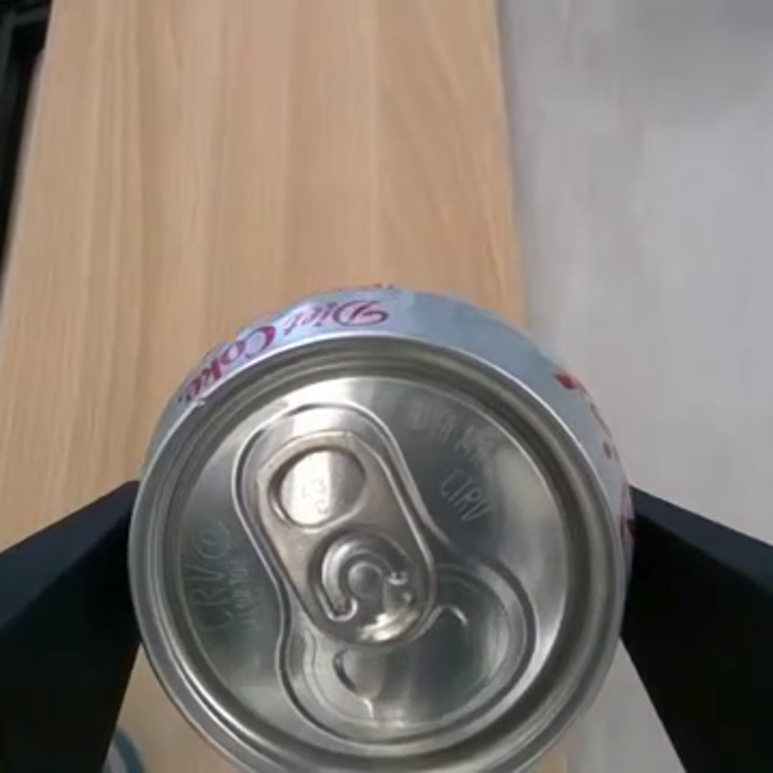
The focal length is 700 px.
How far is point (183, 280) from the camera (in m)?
0.25
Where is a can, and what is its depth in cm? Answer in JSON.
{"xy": [378, 537], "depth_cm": 8.3}
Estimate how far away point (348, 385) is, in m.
0.08
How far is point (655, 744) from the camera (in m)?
0.21
